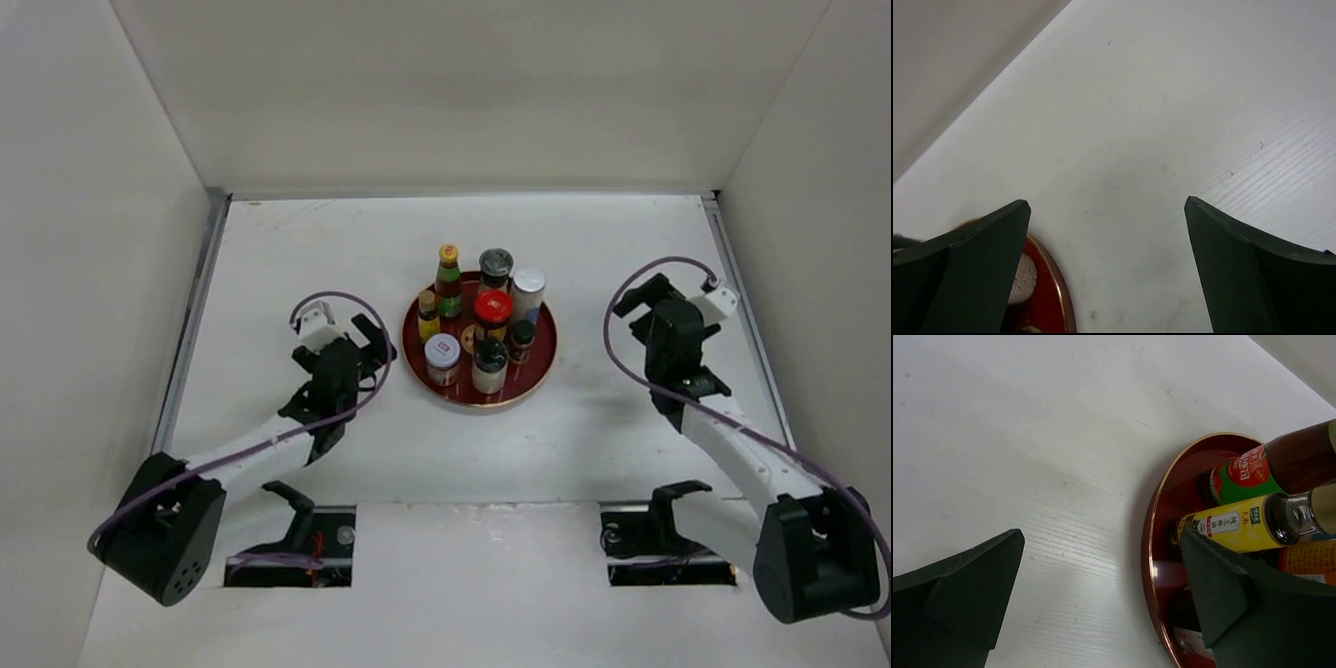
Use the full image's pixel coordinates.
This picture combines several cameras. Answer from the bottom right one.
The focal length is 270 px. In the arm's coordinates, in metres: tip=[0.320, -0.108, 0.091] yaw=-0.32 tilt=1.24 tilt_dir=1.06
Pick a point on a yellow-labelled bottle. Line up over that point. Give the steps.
Yellow-labelled bottle: pixel (1231, 526)
Going straight down, the gripper lands at: (1057, 553)
Error right in the image ~ 0.107 m
Error up in the image ~ 0.017 m
Image right, in the arm's axes = (cos(yaw), sin(yaw)) = (cos(-0.32), sin(-0.32)) = (0.949, -0.315)
Image up, in the arm's axes = (-sin(yaw), cos(yaw)) = (0.315, 0.949)
Move = error right * image right + error up * image up = 0.107 * (0.949, -0.315) + 0.017 * (0.315, 0.949) = (0.107, -0.018) m
New position = tip + move = (0.320, -0.108) + (0.107, -0.018) = (0.427, -0.126) m
Distance to move = sqrt(0.107**2 + (-0.018)**2) = 0.109 m
Lined up before moving (within 0.02 m)? 0.109 >= 0.02, so no
